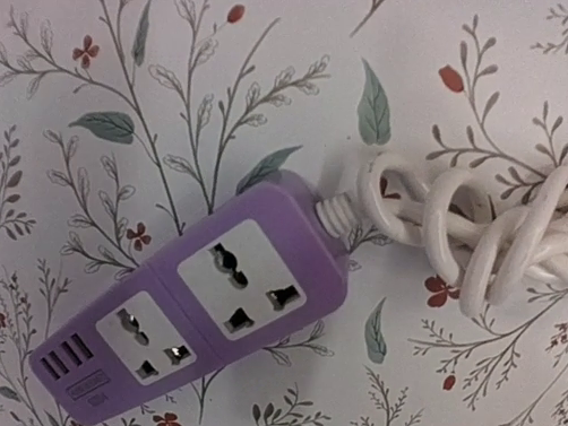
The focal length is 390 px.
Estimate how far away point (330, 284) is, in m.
0.12
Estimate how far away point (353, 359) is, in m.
0.17
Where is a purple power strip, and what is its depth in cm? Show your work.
Location: (87, 376)
Edges: (156, 254), (225, 365)
Span in pixels = sqrt((225 - 156)^2 + (365 - 254)^2) = 131 px
Real span ≈ 4.8 cm
Distance = focal length * real span / span in pixels = 390 * 4.8 / 131 = 14.3 cm
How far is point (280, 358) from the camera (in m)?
0.17
